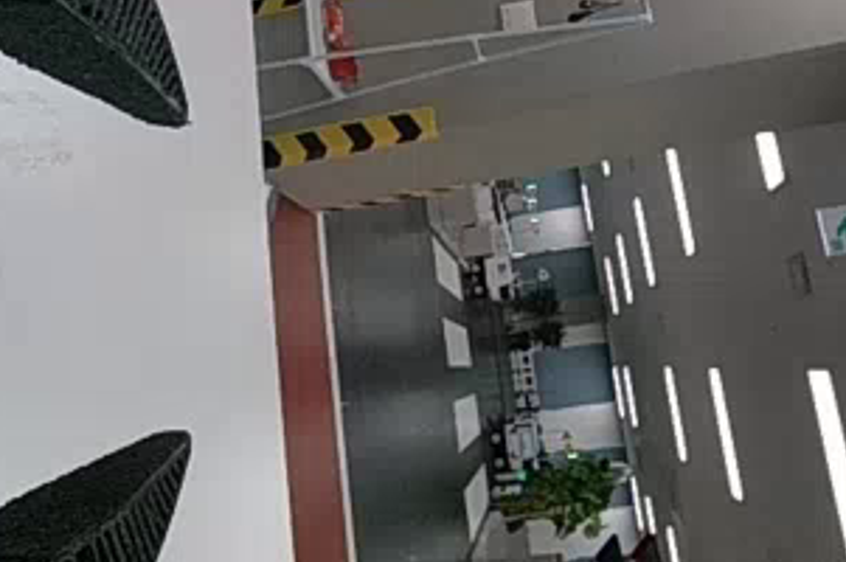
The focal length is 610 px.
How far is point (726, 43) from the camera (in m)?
2.119
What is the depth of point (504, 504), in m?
8.042
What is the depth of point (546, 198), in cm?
858.9
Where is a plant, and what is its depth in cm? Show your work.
Location: (563, 495)
Edges: (529, 482), (604, 506)
Size in the image = √((604 − 529)² + (506 − 482)²) = 79 px
True size ≈ 98.2 cm
Distance = focal length × true size ÷ size in the image = 610 × 98.2 ÷ 79 = 758.3 cm
